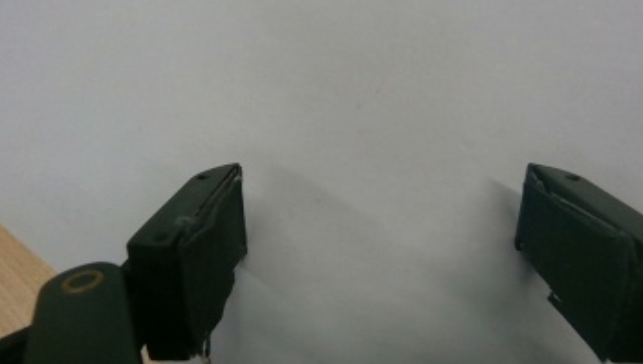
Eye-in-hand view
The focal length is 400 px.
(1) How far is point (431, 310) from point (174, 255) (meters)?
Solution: Looks like 0.075 m.
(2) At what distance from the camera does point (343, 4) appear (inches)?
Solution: It's 5.1 in away.
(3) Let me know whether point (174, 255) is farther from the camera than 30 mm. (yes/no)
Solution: Yes
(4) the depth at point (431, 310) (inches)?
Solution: I'd estimate 4.4 in.
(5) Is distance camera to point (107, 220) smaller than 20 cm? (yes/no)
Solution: Yes
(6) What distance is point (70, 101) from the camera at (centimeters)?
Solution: Maybe 13.1 cm.
